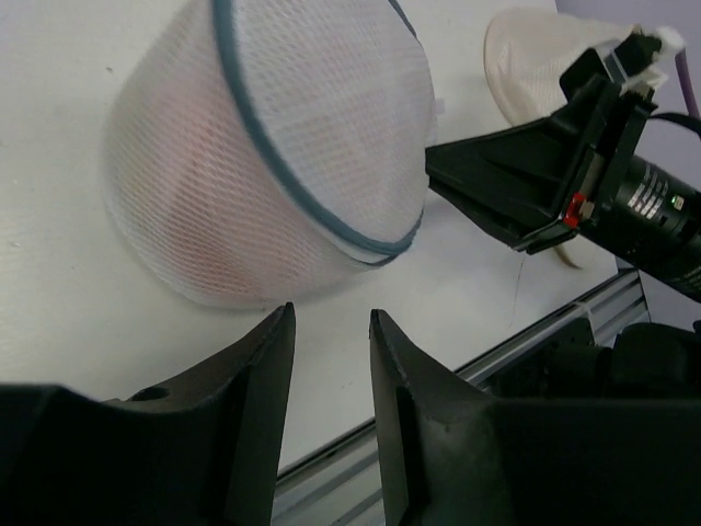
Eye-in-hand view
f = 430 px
Tell me the distance between the point at [380, 372] and the bag seen at [275, 155].
Answer: 0.091m
Is it the bag seen at [275, 155] or the point at [548, 155] that's farther from the camera?
Answer: the point at [548, 155]
Please compute the straight-line distance between the point at [661, 302] and the point at [18, 294].
Answer: 0.770m
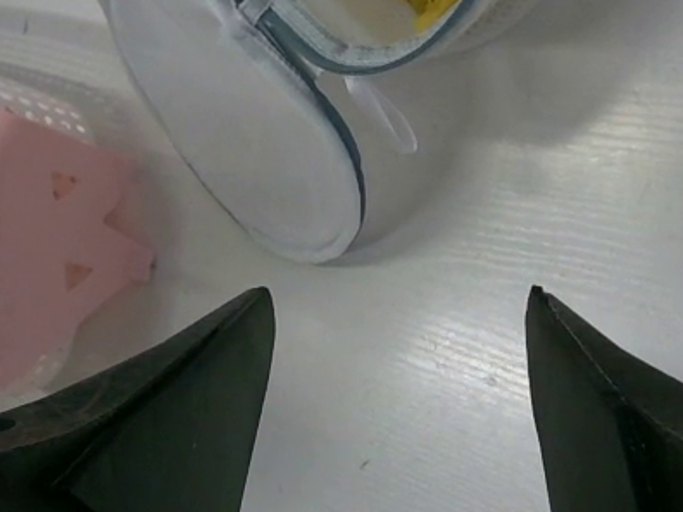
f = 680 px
Tell me the distance between the bag seen at [244, 112] and the point at [620, 54].
Answer: 0.159m
Is it the point at [152, 414] or the bag seen at [244, 112] that's farther from the camera?
Answer: the bag seen at [244, 112]
Please compute the straight-line distance between the point at [416, 324] and the point at [630, 443].
Answer: 0.252m
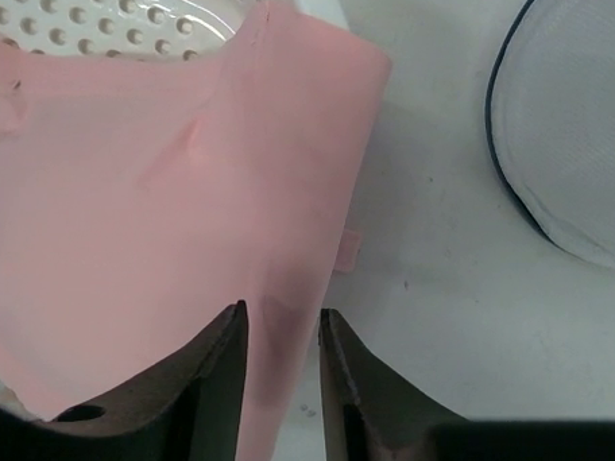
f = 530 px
Tell me the distance between the point at [76, 148] and the pink cloth seen at [118, 185].
Answer: 0.025m
Is it the point at [447, 120] or the point at [271, 146] that's farther from the camera?
Answer: the point at [447, 120]
Please compute the straight-line distance between the point at [221, 202] and the point at [271, 146].
Answer: 0.030m
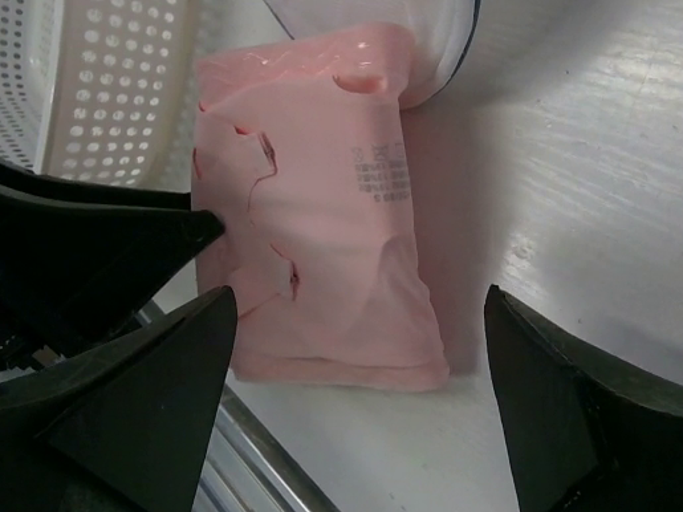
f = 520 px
Tell me the distance between the basket seen at [88, 40] and the point at [145, 280].
Answer: 0.153m
Is it the point at [260, 243] or the basket seen at [88, 40] that's farther from the camera?
Answer: the basket seen at [88, 40]
Please compute the straight-line distance between the point at [596, 45] and the point at [260, 243].
Answer: 0.156m
